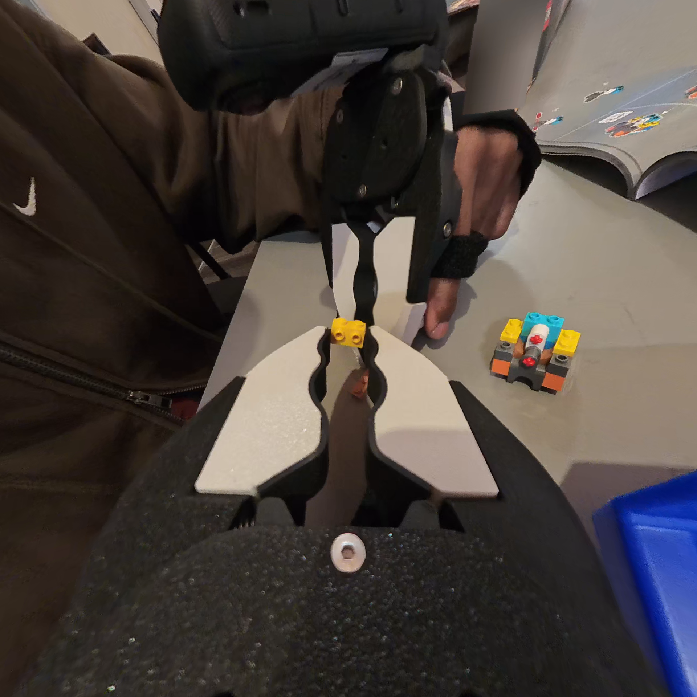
> What's the distance to the open booklet seen at (618, 124) from the camera position?
A. 8.5 inches
B. 14.9 inches
A
> the depth at the small yellow brick seen at (348, 332)?
A. 5.4 inches
B. 8.2 inches
A
> Between the point at (432, 536) and the blue bin seen at (656, 565), what's closest to the camera?
A. the blue bin seen at (656, 565)
B. the point at (432, 536)
B
> The little lego model seen at (535, 353) nearer to the lens than the brown sleeve seen at (245, 158)?
A. Yes
B. No
A
> The point at (651, 567) or the point at (347, 20), farther from camera?
A. the point at (651, 567)
B. the point at (347, 20)
B
> Going by depth from the camera, is the point at (647, 522) the nearer one relative to the point at (198, 368)?
A. Yes
B. No
A
